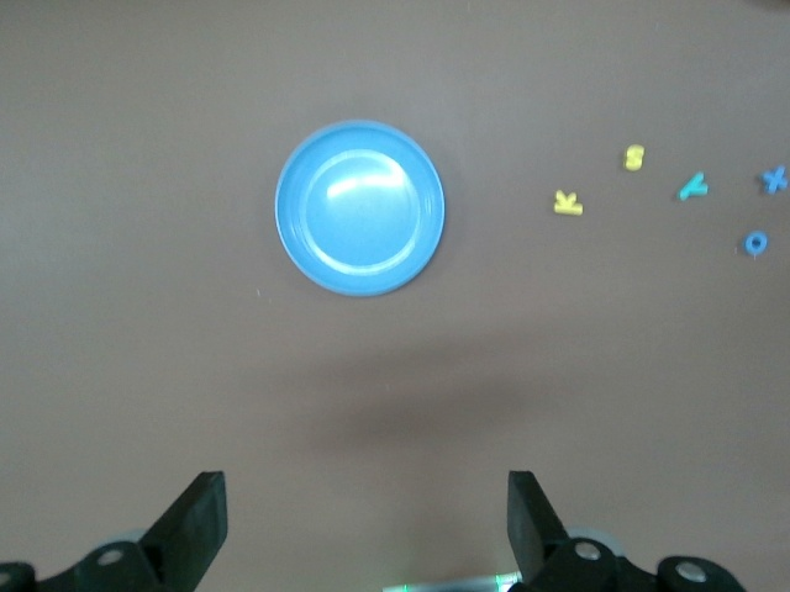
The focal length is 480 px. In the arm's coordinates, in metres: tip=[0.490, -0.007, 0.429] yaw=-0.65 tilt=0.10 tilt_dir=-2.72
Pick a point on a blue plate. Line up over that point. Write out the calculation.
Blue plate: pixel (361, 207)
Going straight down, the gripper lands at: (407, 290)
Error right in the picture ≈ -0.054 m
Error up in the picture ≈ 0.101 m
Picture right, in the arm's axes = (cos(yaw), sin(yaw)) = (cos(-0.65), sin(-0.65)) = (0.796, -0.605)
Picture up, in the arm's axes = (-sin(yaw), cos(yaw)) = (0.605, 0.796)
Move = error right * picture right + error up * picture up = -0.054 * (0.796, -0.605) + 0.101 * (0.605, 0.796) = (0.018, 0.113) m
Goal = tip + move = (0.490, -0.007) + (0.018, 0.113) = (0.508, 0.106) m
Distance to move = sqrt(0.018^2 + 0.113^2) = 0.114 m
Lined up already (within 0.02 m)? 0.114 >= 0.02, so no
